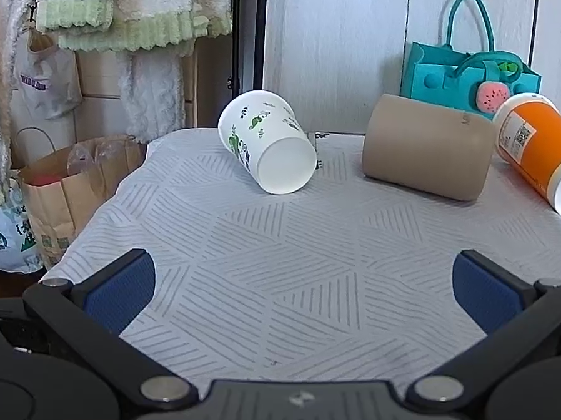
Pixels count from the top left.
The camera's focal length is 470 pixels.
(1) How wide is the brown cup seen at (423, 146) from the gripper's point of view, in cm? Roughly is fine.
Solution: approx. 7 cm
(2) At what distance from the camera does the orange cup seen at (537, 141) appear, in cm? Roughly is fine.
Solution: approx. 38 cm
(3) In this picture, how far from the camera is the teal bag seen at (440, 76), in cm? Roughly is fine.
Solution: approx. 88 cm
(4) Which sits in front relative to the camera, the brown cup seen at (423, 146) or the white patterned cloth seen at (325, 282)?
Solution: the white patterned cloth
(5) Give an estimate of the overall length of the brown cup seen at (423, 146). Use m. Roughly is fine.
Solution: approx. 0.10 m
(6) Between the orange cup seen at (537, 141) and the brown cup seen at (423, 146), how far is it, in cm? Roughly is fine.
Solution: approx. 12 cm
